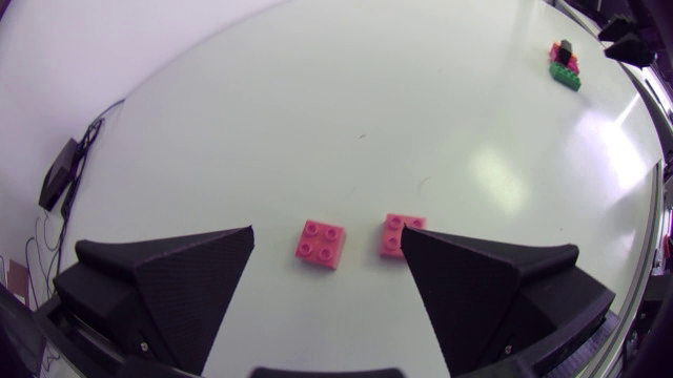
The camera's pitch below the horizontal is 64 deg.
